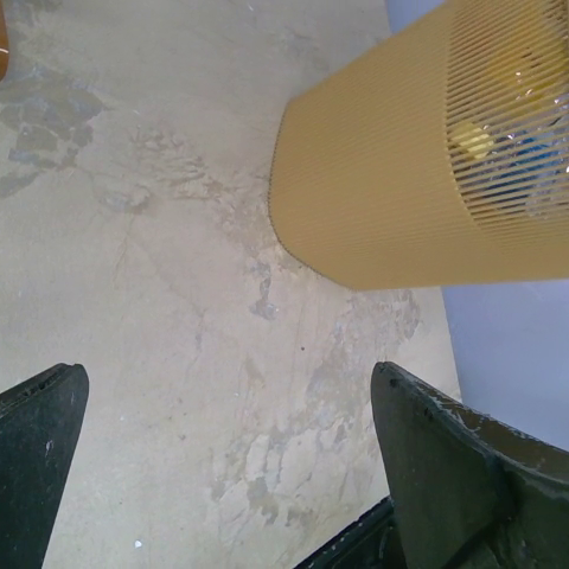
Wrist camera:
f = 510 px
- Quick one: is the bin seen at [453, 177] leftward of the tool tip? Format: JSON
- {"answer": false}
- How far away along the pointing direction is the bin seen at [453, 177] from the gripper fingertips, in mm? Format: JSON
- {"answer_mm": 214}
